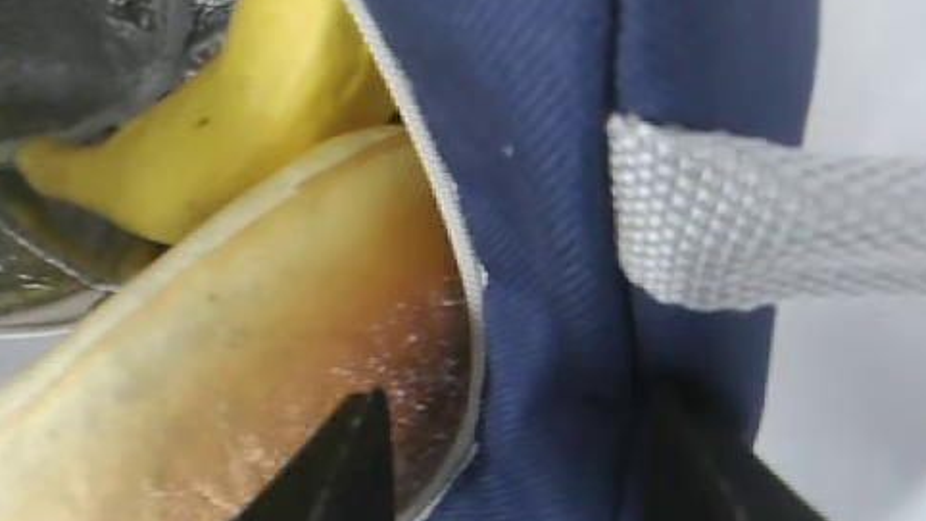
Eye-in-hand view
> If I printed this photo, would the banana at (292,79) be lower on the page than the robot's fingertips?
No
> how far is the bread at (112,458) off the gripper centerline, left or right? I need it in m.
Left by 0.065 metres
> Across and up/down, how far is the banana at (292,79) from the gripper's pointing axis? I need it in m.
Left by 0.042 metres, then up by 0.028 metres
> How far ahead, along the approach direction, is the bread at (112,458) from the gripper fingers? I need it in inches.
1.1 inches
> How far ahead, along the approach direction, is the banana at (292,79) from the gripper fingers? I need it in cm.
8.5 centimetres
